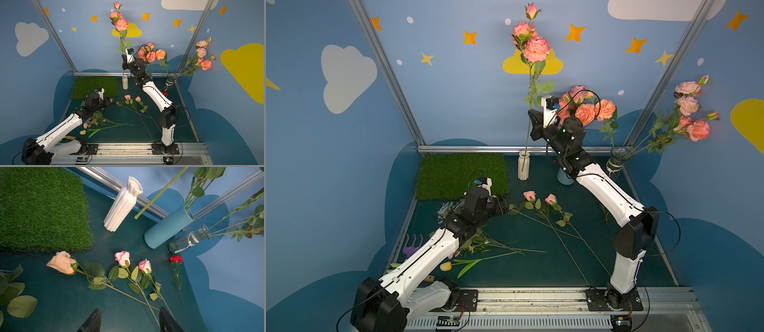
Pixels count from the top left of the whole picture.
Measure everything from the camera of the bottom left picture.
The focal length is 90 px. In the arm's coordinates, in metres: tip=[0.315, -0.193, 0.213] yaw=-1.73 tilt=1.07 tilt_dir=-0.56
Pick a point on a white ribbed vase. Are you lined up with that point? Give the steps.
White ribbed vase: at (123, 203)
Where the gripper would land, going straight down: (86, 307)
Error right in the picture ≈ 0.024 m
Error up in the picture ≈ 0.251 m
Picture right, in the arm's axes = (cos(yaw), sin(yaw)) = (cos(-1.73), sin(-1.73)) = (-0.159, -0.987)
Picture up, in the arm's axes = (-sin(yaw), cos(yaw)) = (0.987, -0.159)
Move = error right × picture right + error up × picture up = 0.024 × (-0.159, -0.987) + 0.251 × (0.987, -0.159) = (0.244, -0.064) m
Target = tip + move = (0.315, -0.193) + (0.244, -0.064) = (0.559, -0.257) m
Distance to move = √(0.244² + (-0.064)²) = 0.252 m
Lined up (within 0.02 m)? 0.252 ≥ 0.02, so no
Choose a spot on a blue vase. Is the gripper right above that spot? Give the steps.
Blue vase: at (168, 227)
Where the gripper would land, going straight down: (86, 307)
Error right in the picture ≈ 0.239 m
Error up in the picture ≈ 0.276 m
Picture right, in the arm's axes = (cos(yaw), sin(yaw)) = (cos(-1.73), sin(-1.73)) = (-0.159, -0.987)
Picture up, in the arm's axes = (-sin(yaw), cos(yaw)) = (0.987, -0.159)
Move = error right × picture right + error up × picture up = 0.239 × (-0.159, -0.987) + 0.276 × (0.987, -0.159) = (0.234, -0.280) m
Target = tip + move = (0.315, -0.193) + (0.234, -0.280) = (0.549, -0.473) m
Distance to move = √(0.234² + (-0.280)²) = 0.365 m
Lined up (within 0.02 m)? 0.365 ≥ 0.02, so no
